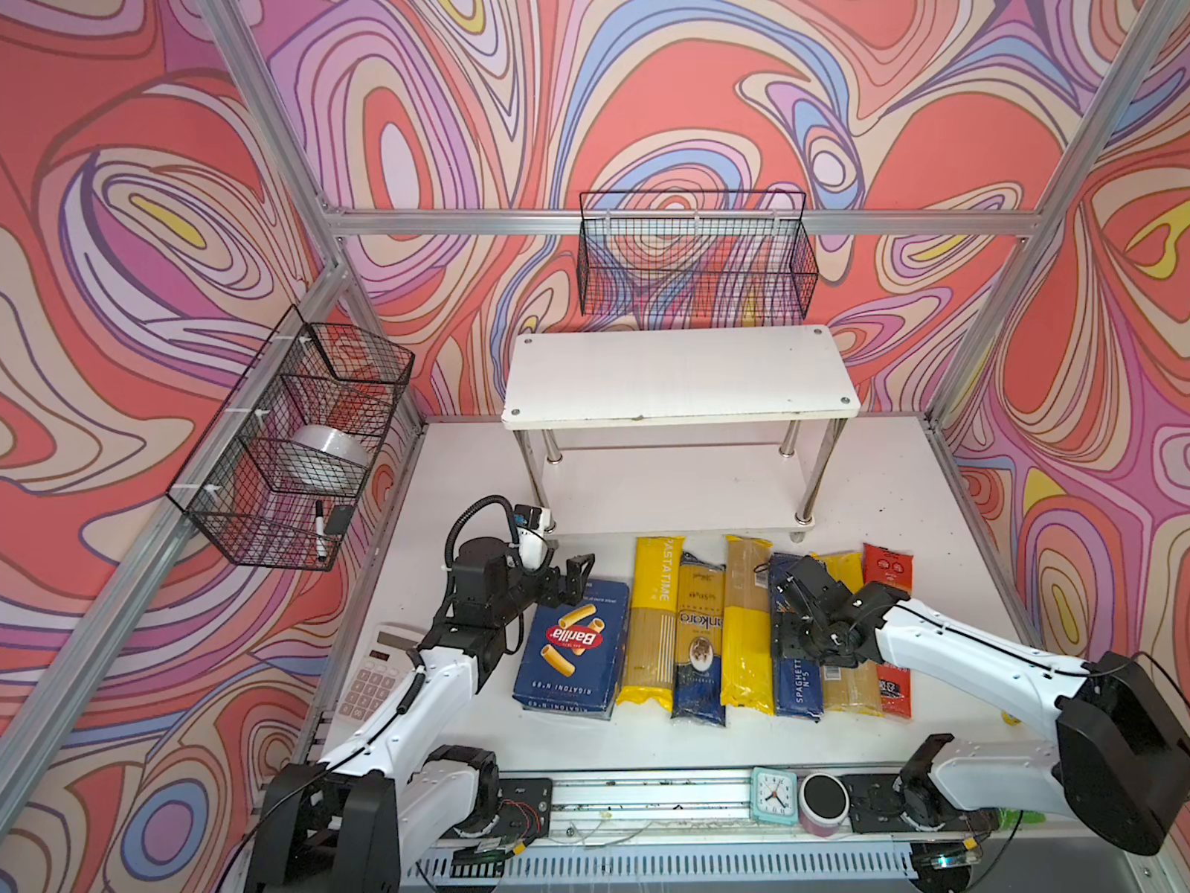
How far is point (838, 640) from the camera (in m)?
0.63
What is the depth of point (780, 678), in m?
0.84
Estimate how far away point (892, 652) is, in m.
0.58
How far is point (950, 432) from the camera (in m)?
1.25
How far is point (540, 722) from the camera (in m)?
0.82
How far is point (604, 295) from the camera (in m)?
1.06
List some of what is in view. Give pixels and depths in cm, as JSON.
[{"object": "yellow Pastatime spaghetti bag", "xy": [652, 630], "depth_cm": 89.2}, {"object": "teal alarm clock", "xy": [773, 791], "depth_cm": 74.7}, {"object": "pink round speaker", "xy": [823, 799], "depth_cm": 71.0}]
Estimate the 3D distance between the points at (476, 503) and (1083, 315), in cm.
94.7
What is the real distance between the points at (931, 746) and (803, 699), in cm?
18.0
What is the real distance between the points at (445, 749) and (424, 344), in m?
0.78
